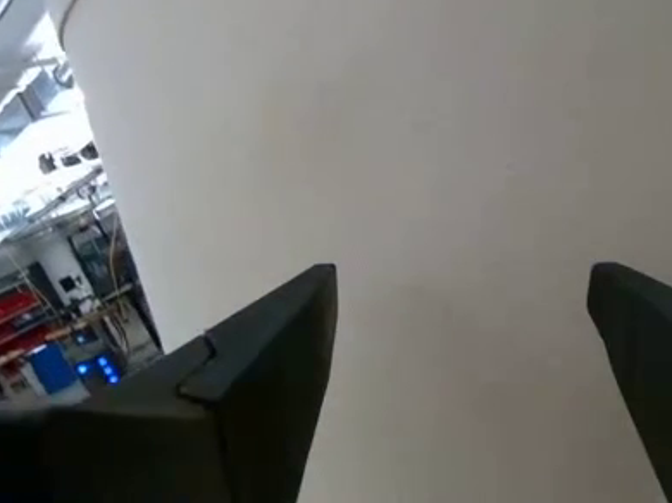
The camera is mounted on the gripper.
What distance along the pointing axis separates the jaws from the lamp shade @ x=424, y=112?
About 5.8 cm, forward only.

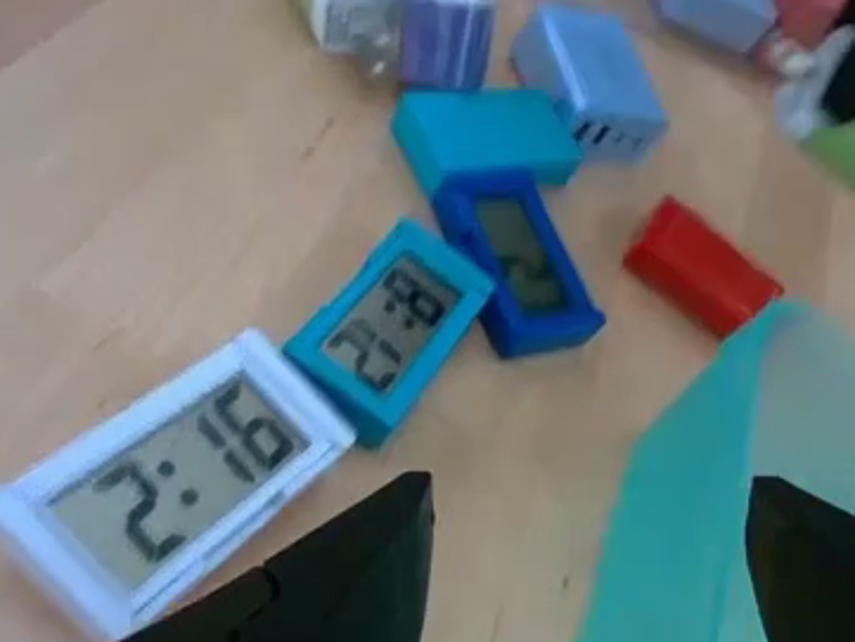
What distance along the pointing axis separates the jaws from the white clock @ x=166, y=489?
About 3.7 cm, forward only.

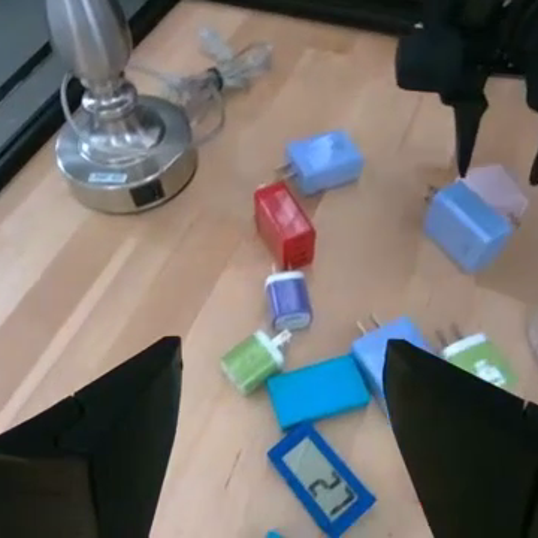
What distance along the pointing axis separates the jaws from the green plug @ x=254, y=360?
About 18.8 cm, forward only.

